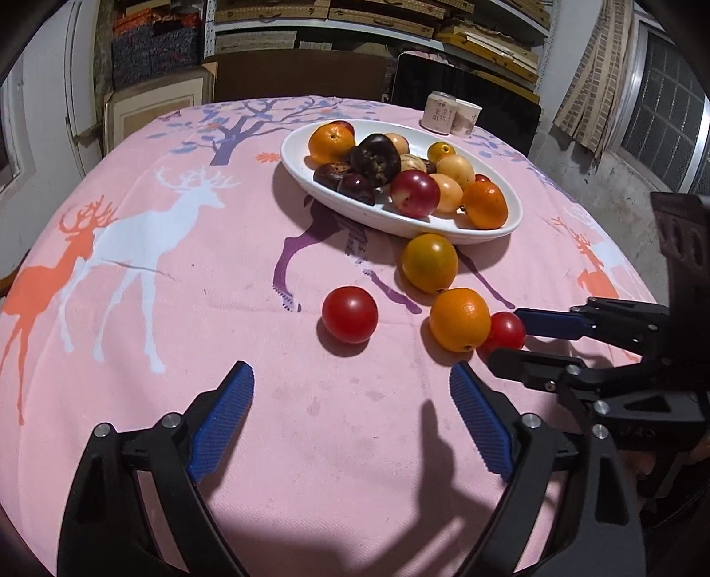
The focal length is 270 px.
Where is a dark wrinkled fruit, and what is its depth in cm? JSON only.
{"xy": [356, 187], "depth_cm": 18.8}
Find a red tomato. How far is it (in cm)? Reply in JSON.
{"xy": [349, 311], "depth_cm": 13.3}
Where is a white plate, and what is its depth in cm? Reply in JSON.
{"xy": [383, 217], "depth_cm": 17.2}
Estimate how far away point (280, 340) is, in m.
0.14
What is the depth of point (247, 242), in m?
0.18
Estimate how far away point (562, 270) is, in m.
0.23
